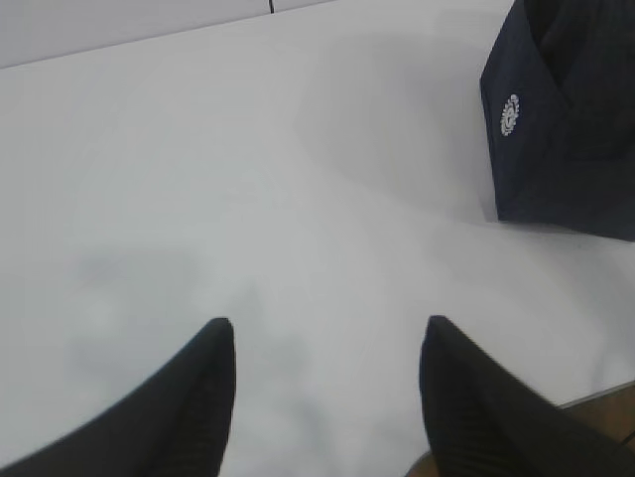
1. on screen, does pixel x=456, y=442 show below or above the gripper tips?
below
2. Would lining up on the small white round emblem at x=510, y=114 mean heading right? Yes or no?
yes
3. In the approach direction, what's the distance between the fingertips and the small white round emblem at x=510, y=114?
337 millimeters
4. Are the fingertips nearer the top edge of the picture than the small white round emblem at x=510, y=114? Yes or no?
no
